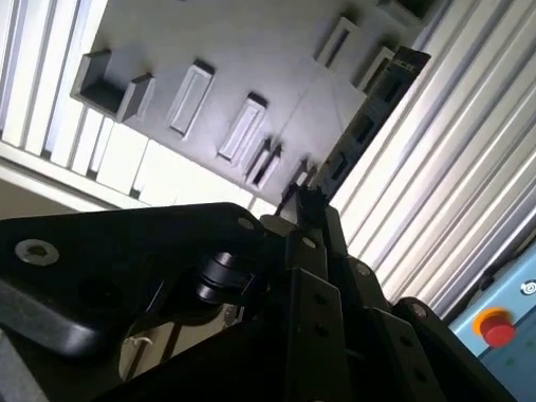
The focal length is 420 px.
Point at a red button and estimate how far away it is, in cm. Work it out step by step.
Position in the image: (496, 327)
Edge pixels: (490, 316), (505, 344)
Apparent size = √((505 - 490)² + (344 - 316)²) = 32 px
True size ≈ 2.9 cm
Depth = focal length · true size / apparent size = 420 · 2.9 / 32 = 38.1 cm
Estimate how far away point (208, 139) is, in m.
0.345
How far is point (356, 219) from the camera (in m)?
0.394
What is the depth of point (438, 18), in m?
0.312
